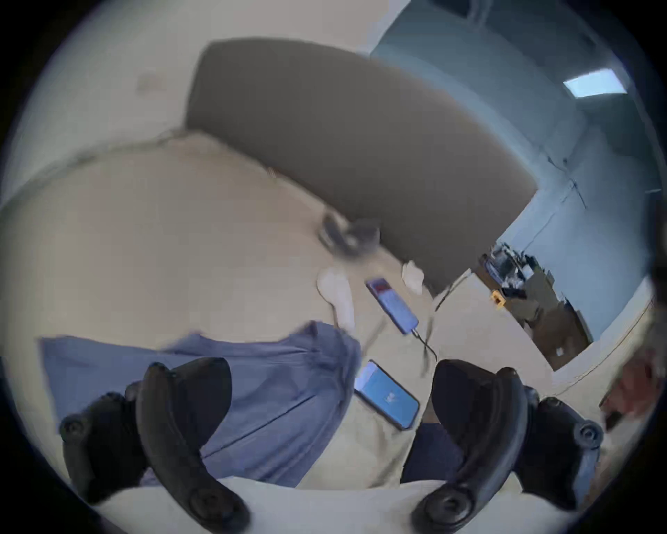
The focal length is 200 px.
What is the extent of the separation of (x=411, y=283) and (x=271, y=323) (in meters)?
0.44

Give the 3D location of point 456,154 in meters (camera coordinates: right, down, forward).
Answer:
(0.315, -0.290, 0.389)

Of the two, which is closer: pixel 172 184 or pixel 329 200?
pixel 172 184

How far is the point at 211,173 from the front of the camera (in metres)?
0.50

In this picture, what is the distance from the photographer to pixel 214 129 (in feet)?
2.11

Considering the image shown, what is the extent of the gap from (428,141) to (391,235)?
0.30 meters

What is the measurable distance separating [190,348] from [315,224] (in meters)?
0.44

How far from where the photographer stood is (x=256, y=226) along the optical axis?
1.445ft

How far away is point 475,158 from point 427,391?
0.58 meters

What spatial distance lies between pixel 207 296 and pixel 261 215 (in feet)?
0.87

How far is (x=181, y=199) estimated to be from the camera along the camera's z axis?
37.3cm

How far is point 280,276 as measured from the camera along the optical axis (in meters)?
0.38

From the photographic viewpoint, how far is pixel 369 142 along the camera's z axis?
467 millimetres

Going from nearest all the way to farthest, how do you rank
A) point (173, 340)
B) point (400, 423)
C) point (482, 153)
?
point (173, 340)
point (400, 423)
point (482, 153)

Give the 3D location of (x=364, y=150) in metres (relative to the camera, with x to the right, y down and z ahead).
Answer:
(0.086, -0.327, 0.486)

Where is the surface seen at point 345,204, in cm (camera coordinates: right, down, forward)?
(3.5, -20.0, 60.0)

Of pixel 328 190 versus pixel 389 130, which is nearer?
pixel 389 130

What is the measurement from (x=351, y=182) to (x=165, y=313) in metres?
0.56

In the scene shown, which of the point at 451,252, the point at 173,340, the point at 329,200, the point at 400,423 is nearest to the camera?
the point at 173,340

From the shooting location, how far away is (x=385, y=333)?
1.371 ft

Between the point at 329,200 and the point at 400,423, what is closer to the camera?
the point at 400,423

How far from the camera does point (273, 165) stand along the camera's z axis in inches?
24.80

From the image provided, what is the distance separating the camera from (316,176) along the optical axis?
0.59 m
